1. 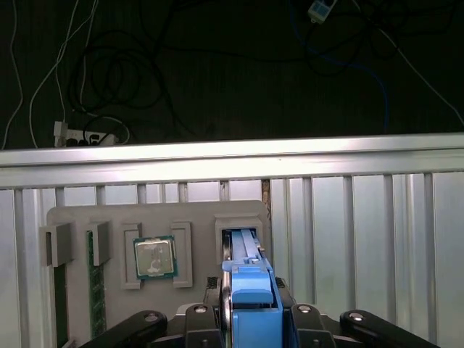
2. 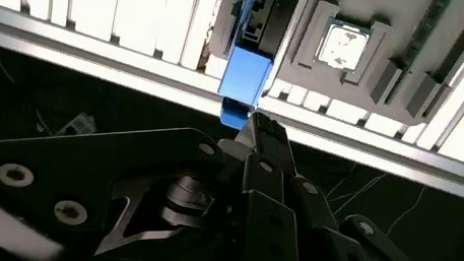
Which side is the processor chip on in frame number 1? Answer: Left.
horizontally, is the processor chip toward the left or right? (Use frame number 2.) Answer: Right.
